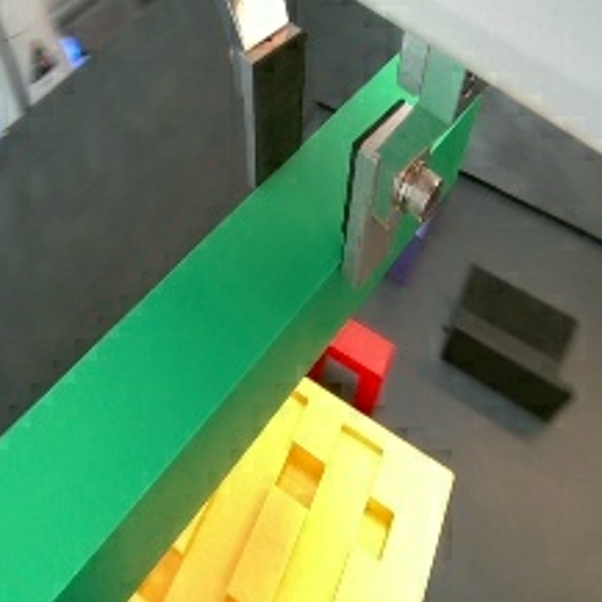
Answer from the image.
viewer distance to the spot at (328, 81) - 66.3 cm.
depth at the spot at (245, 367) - 13.7 cm.
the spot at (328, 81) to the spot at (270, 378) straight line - 58.2 cm.
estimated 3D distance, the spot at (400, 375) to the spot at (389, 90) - 30.9 cm.
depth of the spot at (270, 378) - 15.2 cm.
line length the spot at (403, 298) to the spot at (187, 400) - 41.7 cm.
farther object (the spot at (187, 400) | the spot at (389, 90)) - The spot at (389, 90).
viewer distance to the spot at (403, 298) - 51.6 cm.
